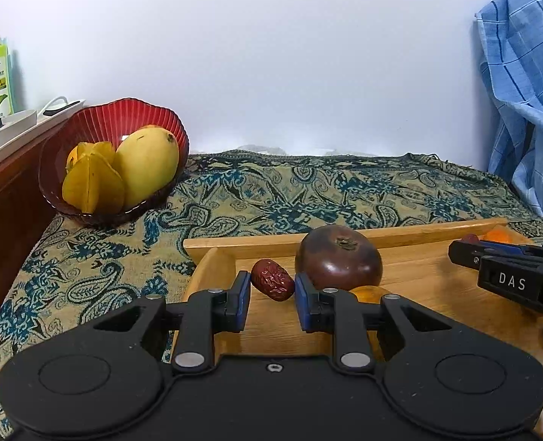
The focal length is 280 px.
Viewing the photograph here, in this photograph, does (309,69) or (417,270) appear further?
(309,69)

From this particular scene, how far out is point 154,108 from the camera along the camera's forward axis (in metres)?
0.39

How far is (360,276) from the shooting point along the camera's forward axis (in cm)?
18.3

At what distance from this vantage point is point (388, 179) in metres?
0.42

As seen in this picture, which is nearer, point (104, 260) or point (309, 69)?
point (104, 260)

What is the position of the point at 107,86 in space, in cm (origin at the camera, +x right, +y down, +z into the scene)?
(-33.2, -26.5, 45.4)

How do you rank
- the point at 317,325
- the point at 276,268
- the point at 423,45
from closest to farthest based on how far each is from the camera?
the point at 317,325, the point at 276,268, the point at 423,45

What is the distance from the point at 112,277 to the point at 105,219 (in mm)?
89

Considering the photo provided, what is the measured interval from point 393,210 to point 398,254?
100mm

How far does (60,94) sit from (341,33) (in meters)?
0.60

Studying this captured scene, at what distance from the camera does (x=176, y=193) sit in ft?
1.07

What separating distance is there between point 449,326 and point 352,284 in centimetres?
11.3

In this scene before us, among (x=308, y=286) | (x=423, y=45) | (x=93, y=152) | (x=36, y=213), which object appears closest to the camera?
(x=308, y=286)

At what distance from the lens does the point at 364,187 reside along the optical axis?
1.259 feet

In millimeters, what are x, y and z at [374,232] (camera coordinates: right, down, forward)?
(97, 12, 255)

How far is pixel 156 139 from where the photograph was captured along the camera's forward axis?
293 mm

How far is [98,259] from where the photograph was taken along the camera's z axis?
0.25 meters

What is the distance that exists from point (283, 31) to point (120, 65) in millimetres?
321

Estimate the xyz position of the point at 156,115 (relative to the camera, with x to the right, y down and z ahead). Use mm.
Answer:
(-175, -158, 384)

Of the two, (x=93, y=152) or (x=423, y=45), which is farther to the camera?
(x=423, y=45)

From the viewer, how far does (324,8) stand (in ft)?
1.36

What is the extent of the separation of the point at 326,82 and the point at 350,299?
509 millimetres

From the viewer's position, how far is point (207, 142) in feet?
1.79
